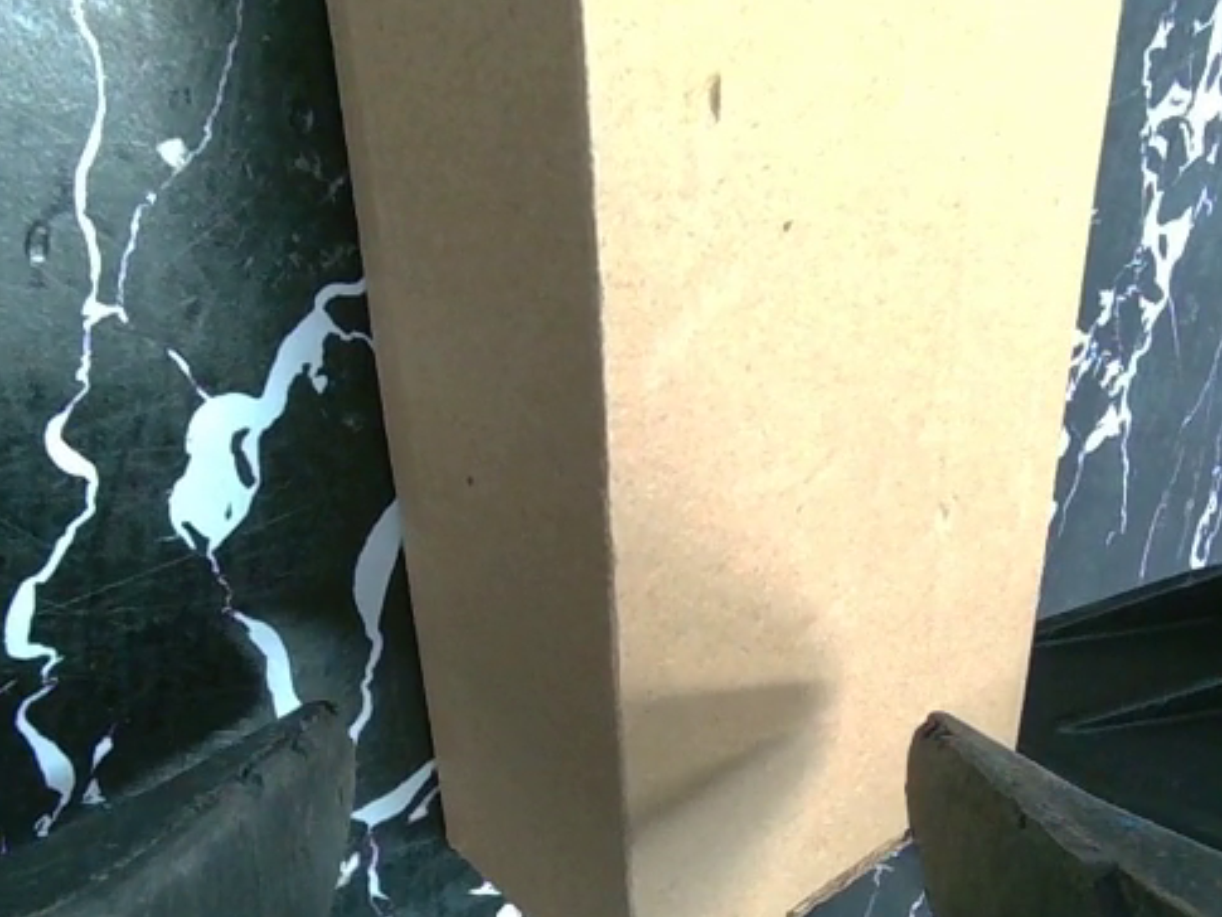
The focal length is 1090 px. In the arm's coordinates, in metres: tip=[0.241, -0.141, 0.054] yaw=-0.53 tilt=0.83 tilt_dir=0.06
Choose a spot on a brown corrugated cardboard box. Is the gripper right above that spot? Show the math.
Brown corrugated cardboard box: pixel (726, 192)
Spot straight below the gripper: (625, 729)
Error right in the picture ~ 0.003 m
Error up in the picture ~ 0.070 m
Picture right, in the arm's axes = (cos(yaw), sin(yaw)) = (cos(-0.53), sin(-0.53)) = (0.863, -0.506)
Picture up, in the arm's axes = (-sin(yaw), cos(yaw)) = (0.506, 0.863)
Move = error right * picture right + error up * picture up = 0.003 * (0.863, -0.506) + 0.070 * (0.506, 0.863) = (0.038, 0.059) m
Goal = tip + move = (0.241, -0.141) + (0.038, 0.059) = (0.279, -0.082) m
Distance to move = sqrt(0.038**2 + 0.059**2) = 0.070 m
Lined up (within 0.02 m)? 0.070 >= 0.02, so no
